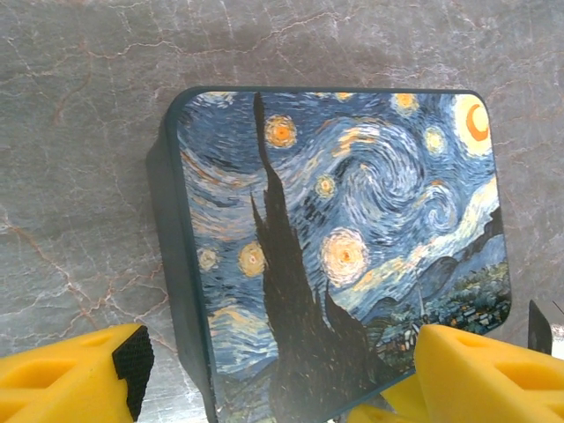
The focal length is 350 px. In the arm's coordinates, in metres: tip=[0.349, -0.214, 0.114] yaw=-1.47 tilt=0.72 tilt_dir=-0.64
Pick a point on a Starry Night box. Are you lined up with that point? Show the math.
Starry Night box: pixel (330, 219)
Spot straight below the gripper: (241, 319)
Error right in the image ≈ 0.038 m
Error up in the image ≈ 0.034 m
Image right, in the arm's axes = (cos(yaw), sin(yaw)) = (cos(-1.47), sin(-1.47)) = (0.101, -0.995)
Image up, in the arm's axes = (-sin(yaw), cos(yaw)) = (0.995, 0.101)
Move = error right × image right + error up × image up = 0.038 × (0.101, -0.995) + 0.034 × (0.995, 0.101) = (0.038, -0.034) m
Goal = tip + move = (0.349, -0.214) + (0.038, -0.034) = (0.387, -0.248) m
Distance to move = √(0.038² + (-0.034)²) = 0.051 m
Lined up (within 0.02 m)? 0.051 ≥ 0.02, so no
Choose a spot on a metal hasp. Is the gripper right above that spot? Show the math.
Metal hasp: pixel (545, 313)
Spot straight below the gripper: (241, 319)
Error right in the image ≈ 0.153 m
Error up in the image ≈ -0.012 m
Image right, in the arm's axes = (cos(yaw), sin(yaw)) = (cos(-1.47), sin(-1.47)) = (0.101, -0.995)
Image up, in the arm's axes = (-sin(yaw), cos(yaw)) = (0.995, 0.101)
Move = error right × image right + error up × image up = 0.153 × (0.101, -0.995) + (-0.012) × (0.995, 0.101) = (0.004, -0.153) m
Goal = tip + move = (0.349, -0.214) + (0.004, -0.153) = (0.353, -0.367) m
Distance to move = √(0.004² + (-0.153)²) = 0.153 m
Lined up (within 0.02 m)? 0.153 ≥ 0.02, so no
